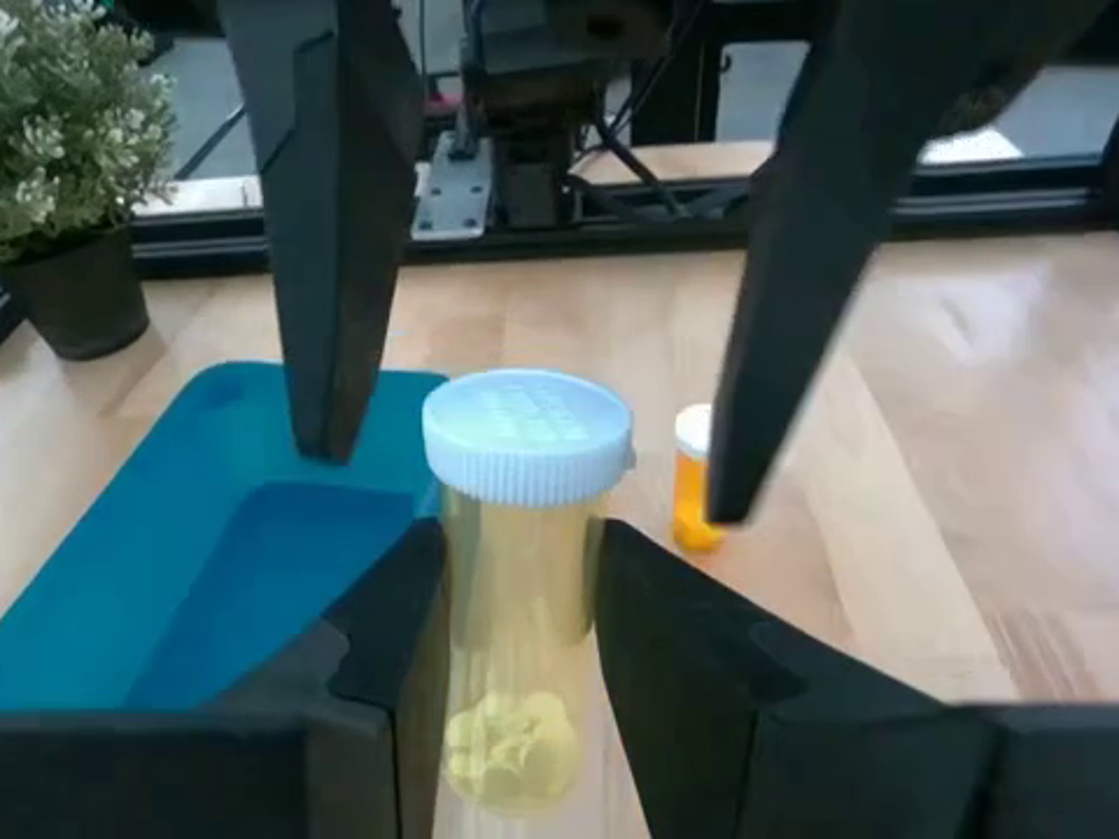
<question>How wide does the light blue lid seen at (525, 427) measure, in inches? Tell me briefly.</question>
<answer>The estimated width of the light blue lid seen at (525, 427) is 1 in.</answer>
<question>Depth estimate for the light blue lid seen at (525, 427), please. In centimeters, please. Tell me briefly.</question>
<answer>From the lens, the light blue lid seen at (525, 427) is about 9 cm away.</answer>
